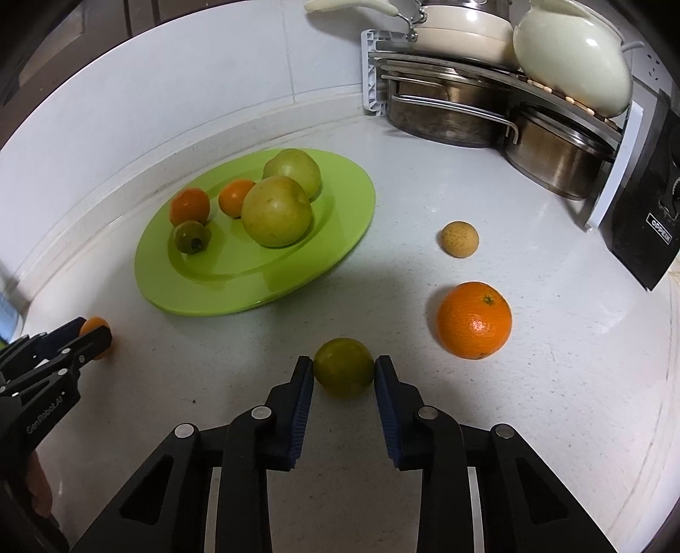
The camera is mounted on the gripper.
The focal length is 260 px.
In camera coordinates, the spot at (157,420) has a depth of 118 mm.
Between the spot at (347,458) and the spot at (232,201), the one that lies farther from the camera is the spot at (232,201).
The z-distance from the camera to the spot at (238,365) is 141 mm.
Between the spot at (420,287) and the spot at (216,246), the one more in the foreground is the spot at (420,287).
